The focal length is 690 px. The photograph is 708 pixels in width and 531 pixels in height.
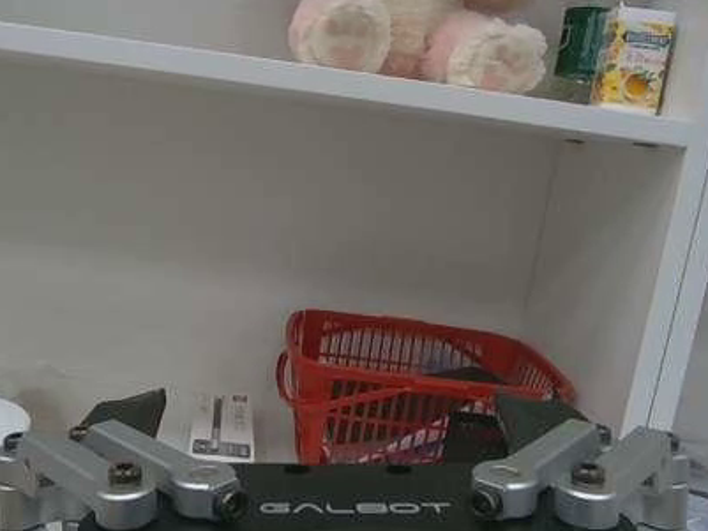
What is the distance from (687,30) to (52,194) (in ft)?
1.951

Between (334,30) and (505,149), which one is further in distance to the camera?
(505,149)

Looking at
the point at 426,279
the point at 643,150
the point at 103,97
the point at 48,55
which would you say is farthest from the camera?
the point at 426,279

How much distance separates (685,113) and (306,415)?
14.67 inches

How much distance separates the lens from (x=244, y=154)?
0.707 m

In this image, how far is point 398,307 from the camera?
75.5 centimetres

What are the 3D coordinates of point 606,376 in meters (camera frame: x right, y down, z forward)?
(0.201, 0.089, 0.573)

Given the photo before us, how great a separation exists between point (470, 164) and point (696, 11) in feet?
0.877

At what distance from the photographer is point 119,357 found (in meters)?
0.738

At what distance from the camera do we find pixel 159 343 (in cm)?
73.9

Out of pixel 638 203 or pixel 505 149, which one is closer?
pixel 638 203

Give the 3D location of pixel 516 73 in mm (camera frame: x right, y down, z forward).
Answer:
(119, -143, 518)

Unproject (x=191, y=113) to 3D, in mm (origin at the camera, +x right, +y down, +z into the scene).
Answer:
(-167, -156, 694)

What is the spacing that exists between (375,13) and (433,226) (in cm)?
30.1

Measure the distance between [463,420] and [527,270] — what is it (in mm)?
270

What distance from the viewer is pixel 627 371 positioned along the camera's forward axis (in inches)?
21.37

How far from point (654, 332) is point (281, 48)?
1.403ft

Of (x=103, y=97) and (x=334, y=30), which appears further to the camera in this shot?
(x=103, y=97)

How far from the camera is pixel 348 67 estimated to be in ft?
1.645

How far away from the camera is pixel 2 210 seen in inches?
27.39

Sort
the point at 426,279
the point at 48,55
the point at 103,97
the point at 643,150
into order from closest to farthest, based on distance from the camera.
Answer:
the point at 48,55, the point at 643,150, the point at 103,97, the point at 426,279

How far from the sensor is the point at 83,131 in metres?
0.687

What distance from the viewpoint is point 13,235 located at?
702 millimetres
